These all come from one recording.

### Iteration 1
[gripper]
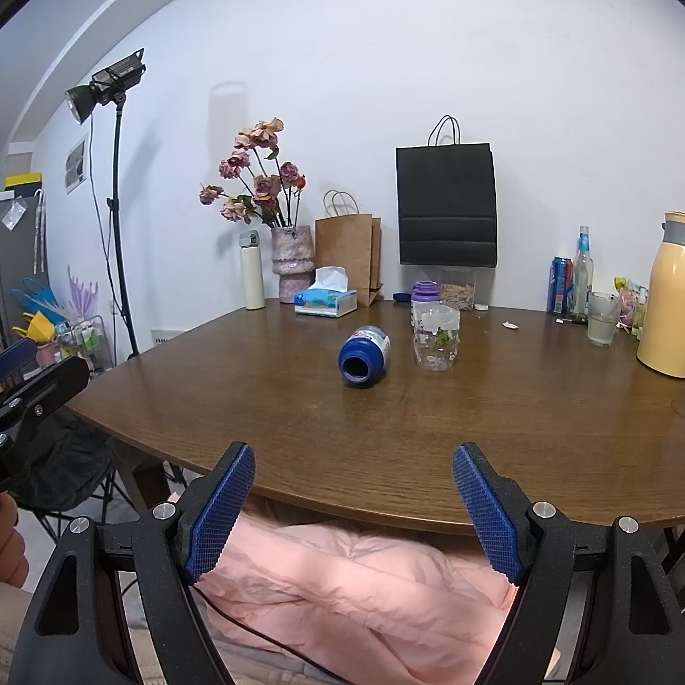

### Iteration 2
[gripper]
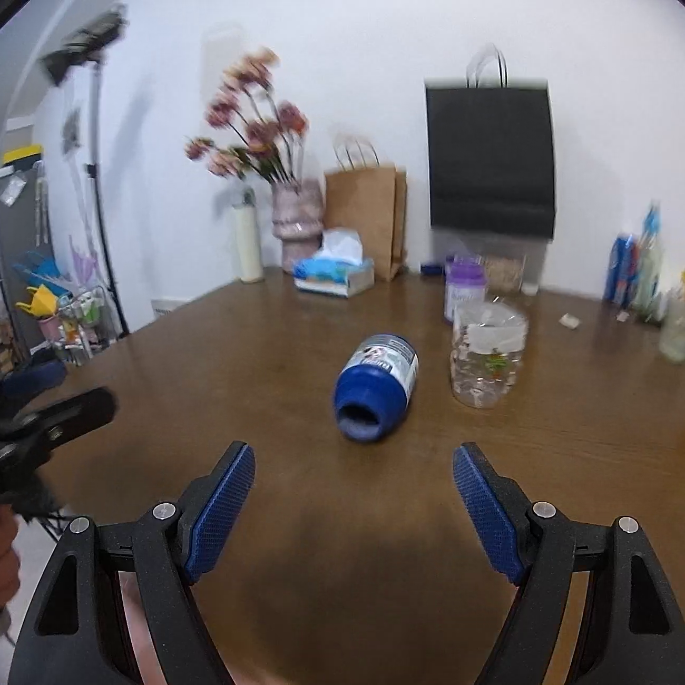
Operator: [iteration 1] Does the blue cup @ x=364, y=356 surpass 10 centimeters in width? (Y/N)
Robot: N
